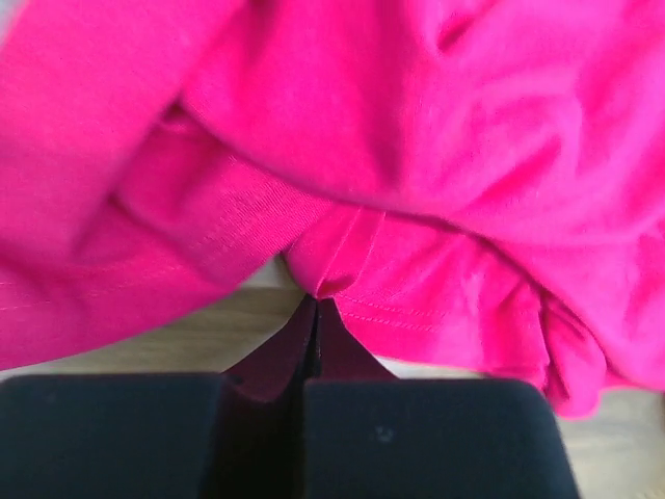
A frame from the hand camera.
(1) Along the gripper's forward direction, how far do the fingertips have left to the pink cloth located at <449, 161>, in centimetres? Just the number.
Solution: 1.7
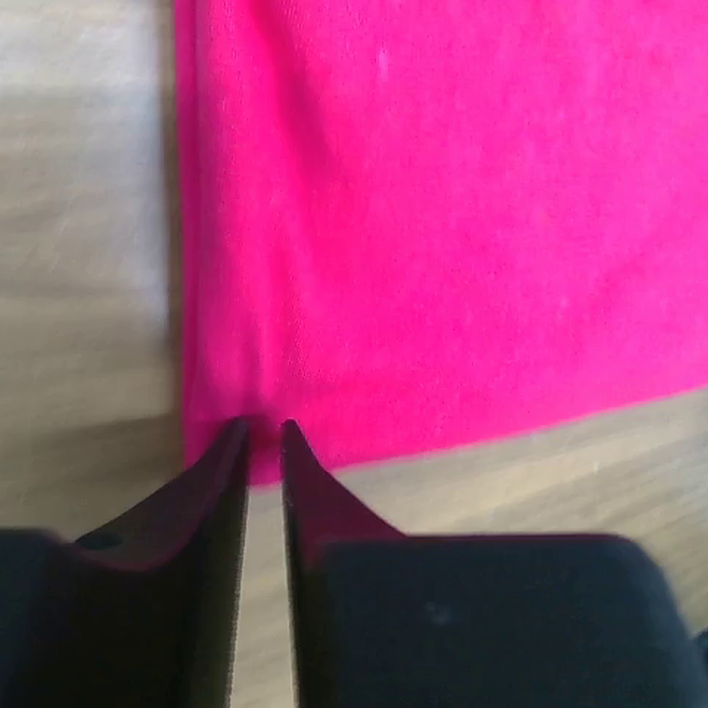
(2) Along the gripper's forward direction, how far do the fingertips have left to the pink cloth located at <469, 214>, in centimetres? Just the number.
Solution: 5.9
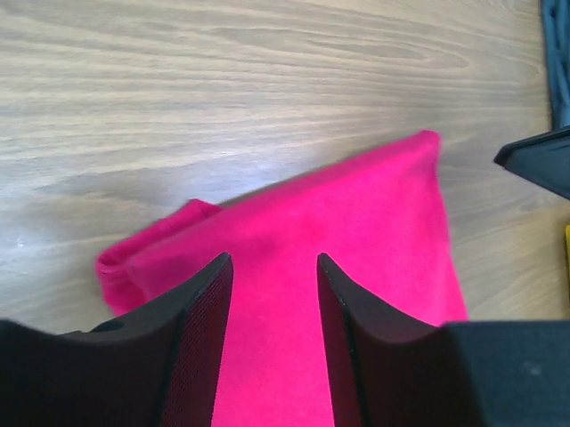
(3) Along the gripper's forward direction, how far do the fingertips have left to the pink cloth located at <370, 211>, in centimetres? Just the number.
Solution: 10.0
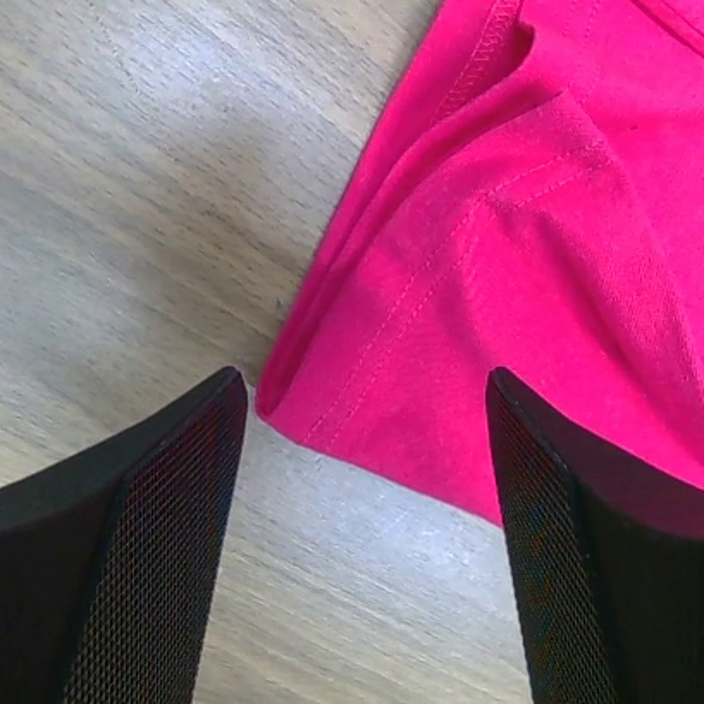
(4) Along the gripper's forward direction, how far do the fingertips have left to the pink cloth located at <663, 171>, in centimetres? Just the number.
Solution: 7.7
